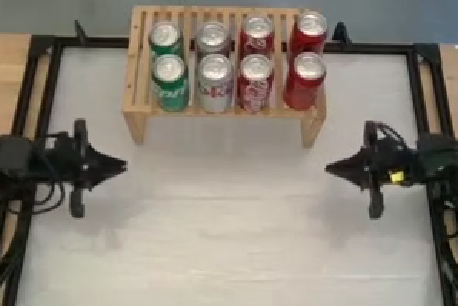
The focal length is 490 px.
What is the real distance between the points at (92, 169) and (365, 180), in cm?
49.3
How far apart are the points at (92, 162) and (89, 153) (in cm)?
2.8
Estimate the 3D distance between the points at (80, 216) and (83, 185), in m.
0.055
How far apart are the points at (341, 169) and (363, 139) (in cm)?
10.4
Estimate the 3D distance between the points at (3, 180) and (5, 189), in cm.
2.2
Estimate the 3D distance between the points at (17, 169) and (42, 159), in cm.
7.2
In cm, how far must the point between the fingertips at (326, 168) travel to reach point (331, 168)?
1.1
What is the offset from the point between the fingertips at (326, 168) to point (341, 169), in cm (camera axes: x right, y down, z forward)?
2.5, 0.1, -1.8
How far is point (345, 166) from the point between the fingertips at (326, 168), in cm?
3.5
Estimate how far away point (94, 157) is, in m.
0.900
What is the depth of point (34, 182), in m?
0.876
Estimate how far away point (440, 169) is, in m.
0.823
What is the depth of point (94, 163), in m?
0.921
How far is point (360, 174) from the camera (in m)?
0.889
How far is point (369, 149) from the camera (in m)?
0.915
